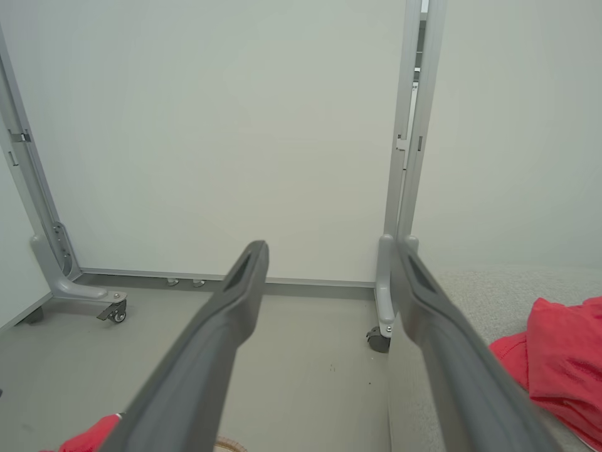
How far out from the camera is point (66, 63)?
736 mm

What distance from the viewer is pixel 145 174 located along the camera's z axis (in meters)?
0.834

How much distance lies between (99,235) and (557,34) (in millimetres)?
1260

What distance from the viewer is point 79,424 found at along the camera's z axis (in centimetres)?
60.8

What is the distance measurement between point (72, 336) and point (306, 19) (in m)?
0.978

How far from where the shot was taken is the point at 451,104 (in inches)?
26.45

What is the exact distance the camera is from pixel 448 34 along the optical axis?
621 millimetres

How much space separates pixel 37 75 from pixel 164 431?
40.22 inches

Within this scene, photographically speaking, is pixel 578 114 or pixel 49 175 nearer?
pixel 578 114

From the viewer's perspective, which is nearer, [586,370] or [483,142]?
[586,370]

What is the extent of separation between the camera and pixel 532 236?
0.761m

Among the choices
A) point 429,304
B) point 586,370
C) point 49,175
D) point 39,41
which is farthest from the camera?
point 49,175

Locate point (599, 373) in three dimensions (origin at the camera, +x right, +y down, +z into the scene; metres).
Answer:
(0.221, 0.109, 0.205)

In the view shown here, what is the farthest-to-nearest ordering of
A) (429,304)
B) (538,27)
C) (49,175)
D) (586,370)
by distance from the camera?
1. (49,175)
2. (538,27)
3. (586,370)
4. (429,304)

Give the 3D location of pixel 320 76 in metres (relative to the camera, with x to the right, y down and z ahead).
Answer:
(0.045, -0.337, 0.689)

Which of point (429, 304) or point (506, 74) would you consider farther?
point (506, 74)

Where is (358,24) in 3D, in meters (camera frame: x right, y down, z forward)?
(0.122, -0.428, 0.638)

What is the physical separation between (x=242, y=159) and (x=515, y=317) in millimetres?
658

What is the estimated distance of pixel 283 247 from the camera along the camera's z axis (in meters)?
0.875

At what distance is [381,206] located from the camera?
79.2 cm

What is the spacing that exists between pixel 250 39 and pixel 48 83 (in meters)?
0.523

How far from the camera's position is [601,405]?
197 millimetres

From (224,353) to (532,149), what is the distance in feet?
2.794
